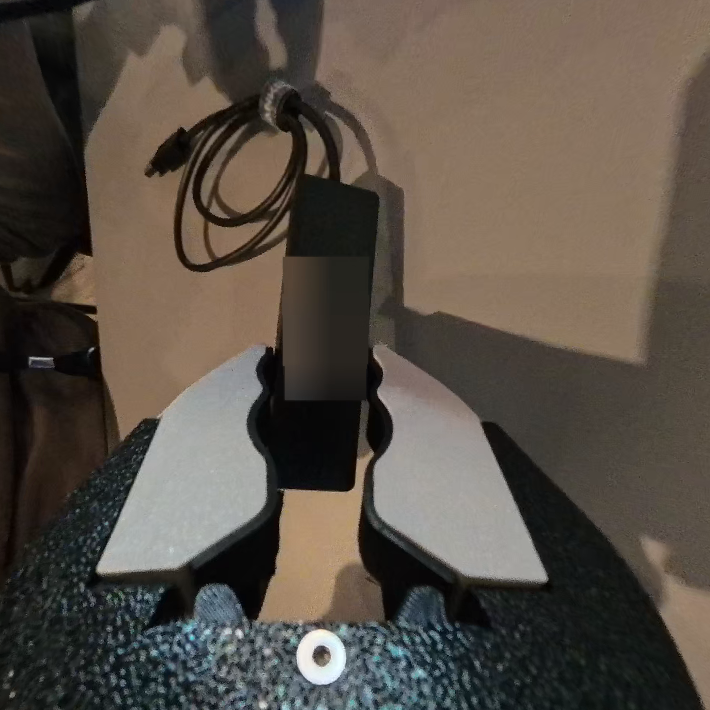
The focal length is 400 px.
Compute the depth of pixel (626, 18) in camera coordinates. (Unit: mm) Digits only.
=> 135
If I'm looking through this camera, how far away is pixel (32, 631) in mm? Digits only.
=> 48
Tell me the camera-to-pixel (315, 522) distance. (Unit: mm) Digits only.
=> 180
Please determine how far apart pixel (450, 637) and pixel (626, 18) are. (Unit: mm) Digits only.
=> 173
